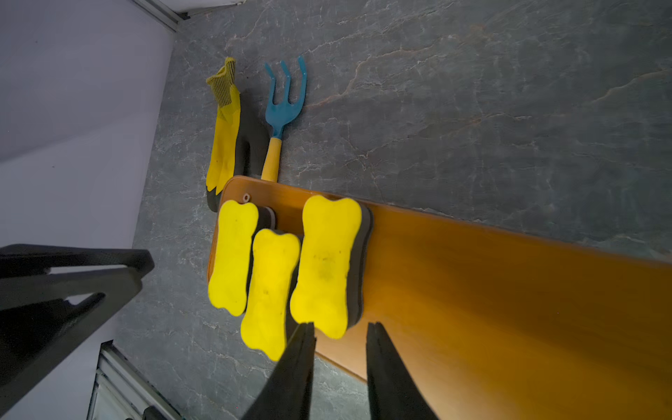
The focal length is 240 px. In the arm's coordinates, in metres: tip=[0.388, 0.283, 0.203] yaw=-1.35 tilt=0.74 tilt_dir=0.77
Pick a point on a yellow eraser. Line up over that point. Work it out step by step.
Yellow eraser: pixel (276, 248)
Spot straight below the gripper: (374, 308)
Offset right in the picture ≈ -0.055 m
Offset up in the picture ≈ 0.032 m
Picture right, in the arm's axes = (cos(yaw), sin(yaw)) = (cos(-1.35), sin(-1.35)) = (0.219, -0.976)
Picture up, in the arm's axes = (-sin(yaw), cos(yaw)) = (0.976, 0.219)
Move = offset right * picture right + offset up * picture up = -0.055 * (0.219, -0.976) + 0.032 * (0.976, 0.219) = (0.019, 0.061) m
Target = tip + move = (0.388, 0.283) + (0.019, 0.061) = (0.407, 0.344) m
Distance to move = sqrt(0.019^2 + 0.061^2) = 0.064 m
Lined up before the move (within 0.02 m)? 0.064 >= 0.02, so no
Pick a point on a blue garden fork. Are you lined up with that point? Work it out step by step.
Blue garden fork: pixel (281, 112)
Spot straight below the gripper: (374, 308)
Offset right in the picture ≈ -0.186 m
Offset up in the picture ≈ 0.219 m
Picture right, in the arm's axes = (cos(yaw), sin(yaw)) = (cos(-1.35), sin(-1.35)) = (0.219, -0.976)
Picture up, in the arm's axes = (-sin(yaw), cos(yaw)) = (0.976, 0.219)
Move = offset right * picture right + offset up * picture up = -0.186 * (0.219, -0.976) + 0.219 * (0.976, 0.219) = (0.173, 0.229) m
Target = tip + move = (0.388, 0.283) + (0.173, 0.229) = (0.561, 0.512) m
Distance to move = sqrt(0.173^2 + 0.229^2) = 0.287 m
Lined up (within 0.02 m)? 0.287 >= 0.02, so no
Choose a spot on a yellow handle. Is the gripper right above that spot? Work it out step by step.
Yellow handle: pixel (271, 163)
Spot straight below the gripper: (374, 308)
Offset right in the picture ≈ -0.194 m
Offset up in the picture ≈ 0.142 m
Picture right, in the arm's axes = (cos(yaw), sin(yaw)) = (cos(-1.35), sin(-1.35)) = (0.219, -0.976)
Picture up, in the arm's axes = (-sin(yaw), cos(yaw)) = (0.976, 0.219)
Move = offset right * picture right + offset up * picture up = -0.194 * (0.219, -0.976) + 0.142 * (0.976, 0.219) = (0.096, 0.220) m
Target = tip + move = (0.388, 0.283) + (0.096, 0.220) = (0.484, 0.503) m
Distance to move = sqrt(0.096^2 + 0.220^2) = 0.240 m
Lined up (within 0.02 m)? 0.240 >= 0.02, so no
